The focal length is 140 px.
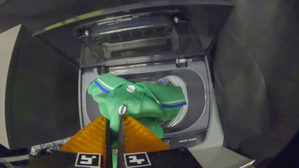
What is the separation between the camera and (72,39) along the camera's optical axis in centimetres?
22.4

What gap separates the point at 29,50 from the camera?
23.0 cm

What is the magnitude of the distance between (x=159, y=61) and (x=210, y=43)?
0.147m

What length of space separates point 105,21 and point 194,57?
0.269m

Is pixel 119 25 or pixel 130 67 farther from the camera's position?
pixel 130 67

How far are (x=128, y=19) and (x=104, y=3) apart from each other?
20.82 inches

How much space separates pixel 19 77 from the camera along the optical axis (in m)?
0.203

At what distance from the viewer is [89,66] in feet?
1.236

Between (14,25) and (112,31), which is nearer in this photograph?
(112,31)

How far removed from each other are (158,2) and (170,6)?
20 millimetres

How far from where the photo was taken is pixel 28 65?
23.2 centimetres

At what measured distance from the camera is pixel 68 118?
378 mm

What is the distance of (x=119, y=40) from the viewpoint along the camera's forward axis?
23.3 centimetres

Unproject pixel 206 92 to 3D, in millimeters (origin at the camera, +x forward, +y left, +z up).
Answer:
(361, -158, -33)

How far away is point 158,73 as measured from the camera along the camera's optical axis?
0.384 metres

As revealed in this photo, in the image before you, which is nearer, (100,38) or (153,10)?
(153,10)

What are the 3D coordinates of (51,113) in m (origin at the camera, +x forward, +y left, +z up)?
(0.306, 0.258, -0.108)
